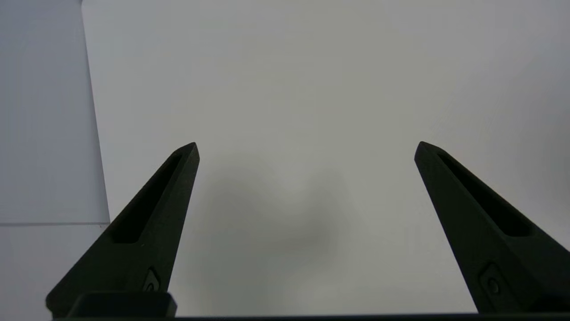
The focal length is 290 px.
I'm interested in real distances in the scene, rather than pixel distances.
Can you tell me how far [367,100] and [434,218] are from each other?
0.121 meters

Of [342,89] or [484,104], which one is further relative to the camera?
[342,89]

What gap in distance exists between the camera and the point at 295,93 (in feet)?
0.992

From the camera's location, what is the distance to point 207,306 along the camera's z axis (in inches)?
11.53

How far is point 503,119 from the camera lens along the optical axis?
0.230 meters

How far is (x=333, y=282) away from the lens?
254mm

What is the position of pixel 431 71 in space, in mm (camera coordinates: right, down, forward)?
(128, -83, 257)

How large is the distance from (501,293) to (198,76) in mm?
359

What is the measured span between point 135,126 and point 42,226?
0.674ft

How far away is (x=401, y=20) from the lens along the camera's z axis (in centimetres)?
27.6

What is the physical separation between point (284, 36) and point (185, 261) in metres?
0.271

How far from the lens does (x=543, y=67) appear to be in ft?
0.744

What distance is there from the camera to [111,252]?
70mm

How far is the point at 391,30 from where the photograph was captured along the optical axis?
0.911 ft

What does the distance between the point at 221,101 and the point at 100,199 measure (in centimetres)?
21.8

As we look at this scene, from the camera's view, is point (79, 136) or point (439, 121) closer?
point (439, 121)

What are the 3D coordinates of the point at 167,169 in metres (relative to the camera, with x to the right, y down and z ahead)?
(-0.042, 0.002, 0.099)

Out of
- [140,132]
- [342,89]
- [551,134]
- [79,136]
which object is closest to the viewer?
[551,134]

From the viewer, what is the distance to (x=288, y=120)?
0.982ft

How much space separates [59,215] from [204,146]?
250mm

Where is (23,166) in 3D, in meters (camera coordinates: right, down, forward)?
(-0.401, 0.003, 0.430)

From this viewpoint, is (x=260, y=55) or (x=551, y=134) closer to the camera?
(x=551, y=134)

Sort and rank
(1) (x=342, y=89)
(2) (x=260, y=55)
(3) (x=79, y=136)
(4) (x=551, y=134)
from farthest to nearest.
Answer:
(3) (x=79, y=136), (2) (x=260, y=55), (1) (x=342, y=89), (4) (x=551, y=134)
